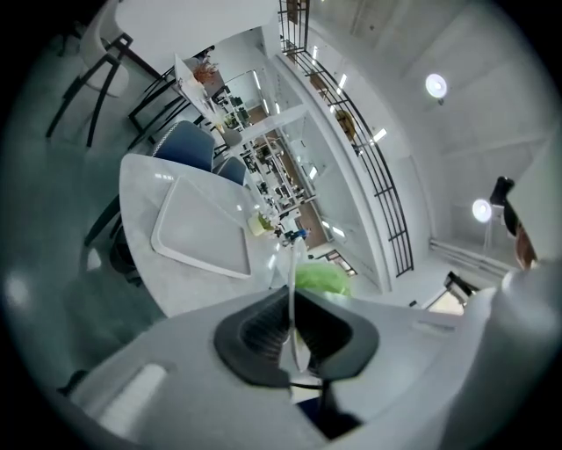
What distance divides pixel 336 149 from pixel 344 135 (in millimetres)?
389

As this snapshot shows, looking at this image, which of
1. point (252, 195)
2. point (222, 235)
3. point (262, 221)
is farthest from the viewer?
point (252, 195)

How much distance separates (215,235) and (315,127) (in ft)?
11.76

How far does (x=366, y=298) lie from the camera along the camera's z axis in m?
3.25

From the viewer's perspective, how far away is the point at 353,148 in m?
2.60

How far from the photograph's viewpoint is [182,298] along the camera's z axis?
23.5 centimetres

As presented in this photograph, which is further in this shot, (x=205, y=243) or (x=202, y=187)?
(x=202, y=187)

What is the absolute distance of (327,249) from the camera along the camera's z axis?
560.9cm

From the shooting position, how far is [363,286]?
3715mm

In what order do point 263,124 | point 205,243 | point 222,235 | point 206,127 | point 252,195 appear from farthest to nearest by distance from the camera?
point 263,124 > point 206,127 > point 252,195 > point 222,235 > point 205,243

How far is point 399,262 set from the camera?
10.303 ft

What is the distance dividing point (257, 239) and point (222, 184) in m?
0.42

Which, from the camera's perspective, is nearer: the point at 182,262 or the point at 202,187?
the point at 182,262

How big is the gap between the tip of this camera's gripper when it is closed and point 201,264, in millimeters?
330

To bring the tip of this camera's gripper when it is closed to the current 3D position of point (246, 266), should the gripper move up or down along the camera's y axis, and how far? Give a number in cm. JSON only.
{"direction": "down", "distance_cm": 13.2}

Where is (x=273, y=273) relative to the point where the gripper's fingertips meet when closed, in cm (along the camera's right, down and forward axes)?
(-9.6, 28.7, 75.0)

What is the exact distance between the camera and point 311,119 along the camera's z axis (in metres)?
2.77

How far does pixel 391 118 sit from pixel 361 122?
112.0 cm

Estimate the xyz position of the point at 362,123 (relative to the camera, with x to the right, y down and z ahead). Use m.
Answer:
(1.990, -2.636, 2.714)

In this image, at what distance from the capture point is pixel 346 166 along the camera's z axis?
2715 mm

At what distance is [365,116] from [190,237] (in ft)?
17.26

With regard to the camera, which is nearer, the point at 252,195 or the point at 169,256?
the point at 169,256

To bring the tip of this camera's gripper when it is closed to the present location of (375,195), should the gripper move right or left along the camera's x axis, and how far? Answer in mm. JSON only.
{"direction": "right", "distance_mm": 2227}

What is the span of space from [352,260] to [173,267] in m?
5.58

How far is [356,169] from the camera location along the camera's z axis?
2.65 meters

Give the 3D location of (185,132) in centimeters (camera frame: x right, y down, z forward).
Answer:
(-42.4, -38.4, 41.1)

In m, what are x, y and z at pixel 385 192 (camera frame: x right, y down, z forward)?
(2.575, -0.792, 2.923)
